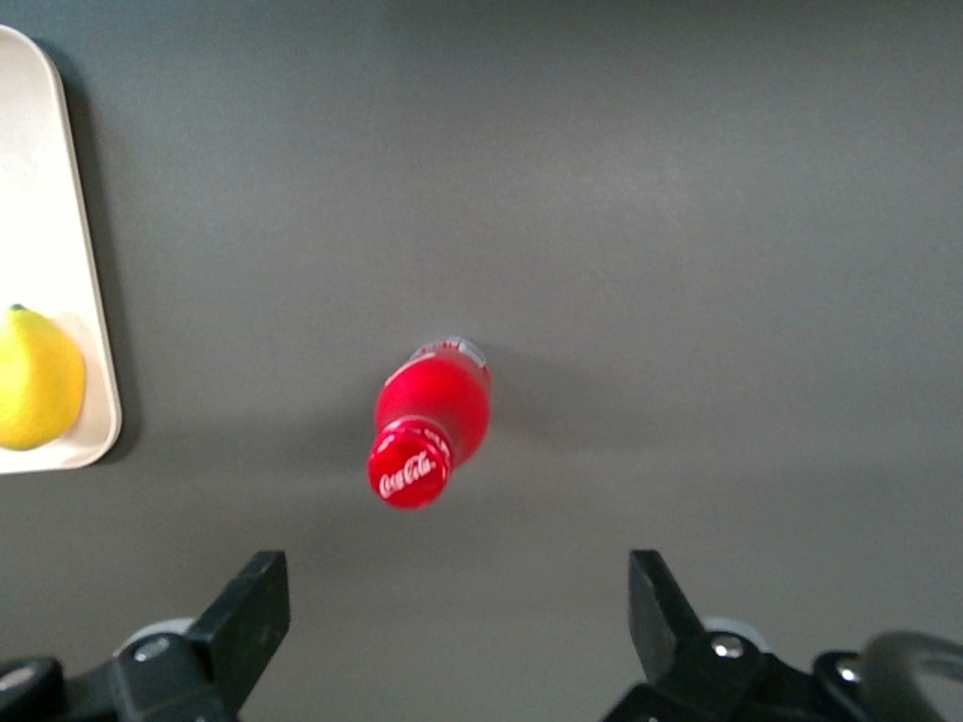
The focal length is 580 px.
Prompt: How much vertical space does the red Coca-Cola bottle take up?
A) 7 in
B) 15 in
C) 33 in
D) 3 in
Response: A) 7 in

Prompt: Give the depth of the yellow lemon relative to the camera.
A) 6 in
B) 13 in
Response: B) 13 in

